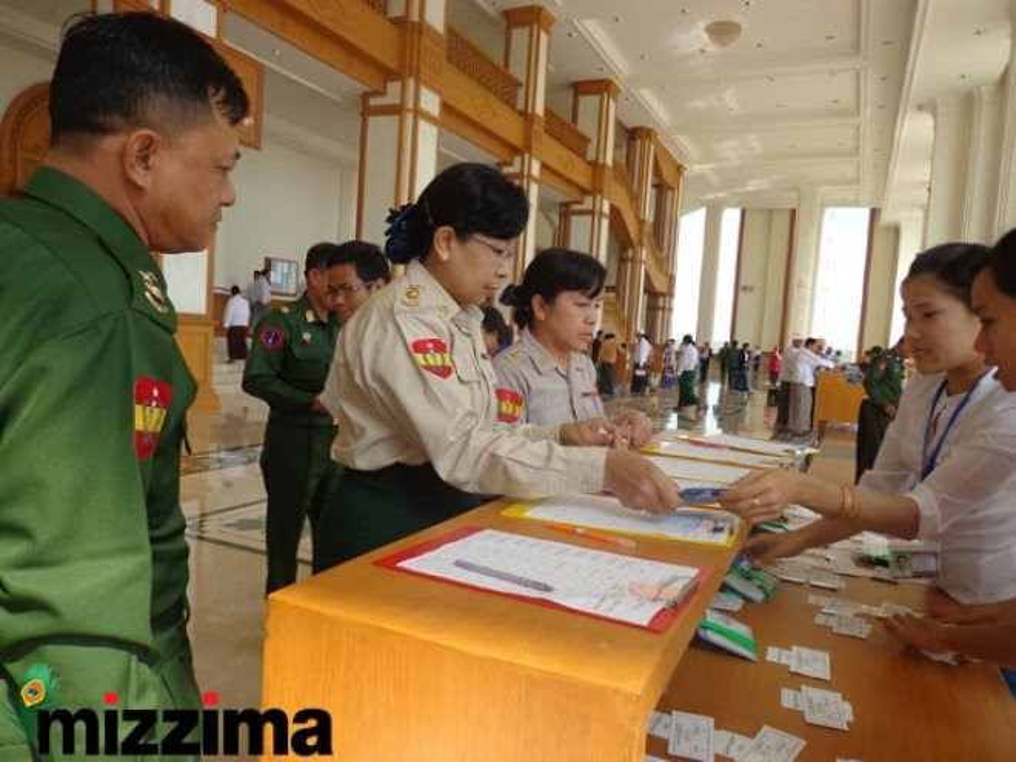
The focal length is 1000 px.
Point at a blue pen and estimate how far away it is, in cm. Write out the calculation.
Position in the image: (504, 576)
Edge pixels: (453, 562), (553, 590)
Span in the image = √((553 - 453)² + (590 - 562)²) = 104 px
Real span ≈ 12.1 cm
Distance = focal length · real span / span in the image = 1000 · 12.1 / 104 = 116.3 cm
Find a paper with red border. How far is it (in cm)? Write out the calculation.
Position in the image: (538, 601)
Edge pixels: (374, 561), (682, 613)
Span in the image = √((682 - 374)² + (613 - 561)²) = 312 px
Real span ≈ 33.8 cm
Distance = focal length · real span / span in the image = 1000 · 33.8 / 312 = 108.3 cm
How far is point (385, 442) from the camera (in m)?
1.61
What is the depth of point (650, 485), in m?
1.41
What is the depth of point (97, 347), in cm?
96.8
